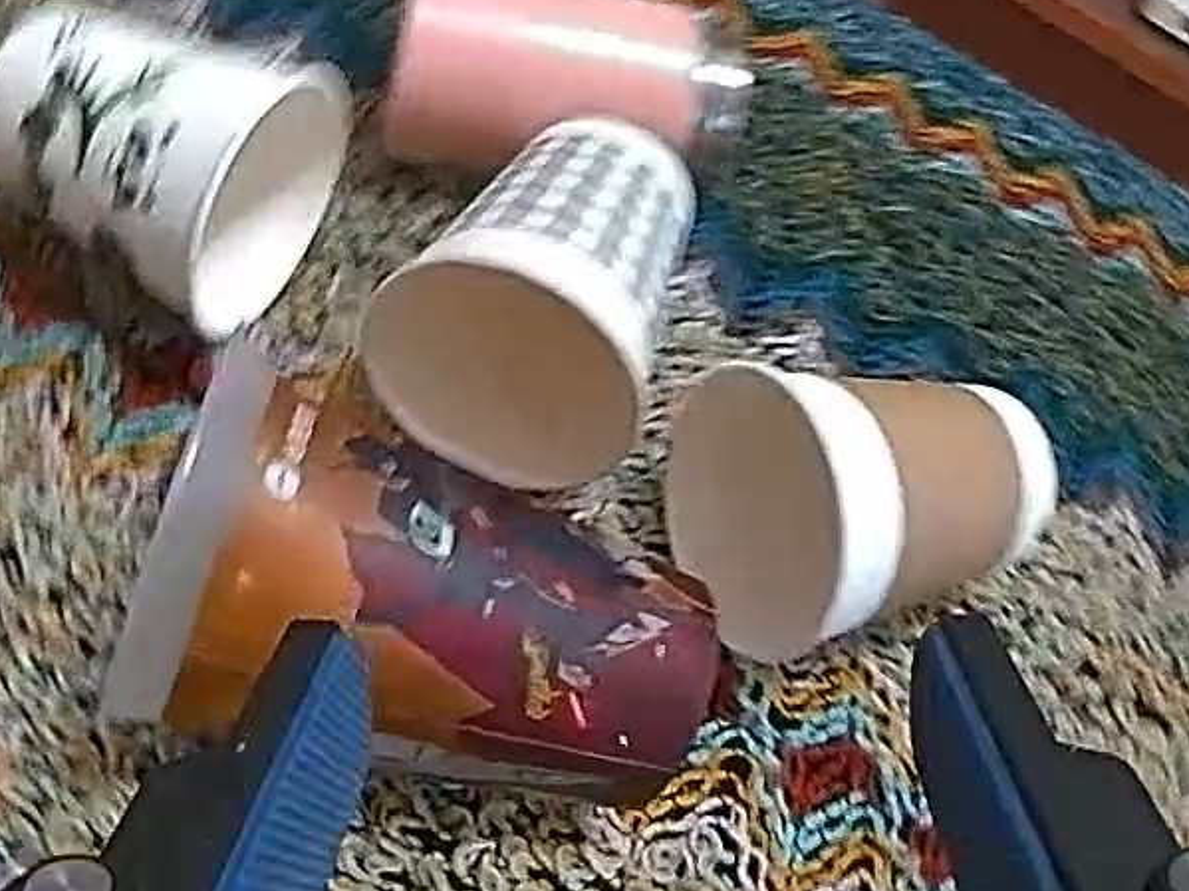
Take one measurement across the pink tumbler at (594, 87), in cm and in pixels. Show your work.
True size ≈ 9.7 cm
Edge pixels: (398, 50), (745, 116)
Size in the image = sqrt((745 - 398)^2 + (116 - 50)^2) = 353 px
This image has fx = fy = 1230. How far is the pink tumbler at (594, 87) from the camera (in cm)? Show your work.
Depth = focal length * true size / size in the image = 1230 * 9.7 / 353 = 33.8 cm
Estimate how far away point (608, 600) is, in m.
0.228
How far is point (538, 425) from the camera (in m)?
0.274
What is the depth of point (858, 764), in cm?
28.2
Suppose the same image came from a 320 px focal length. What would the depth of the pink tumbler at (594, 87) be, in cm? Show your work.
Depth = focal length * true size / size in the image = 320 * 9.7 / 353 = 8.8 cm
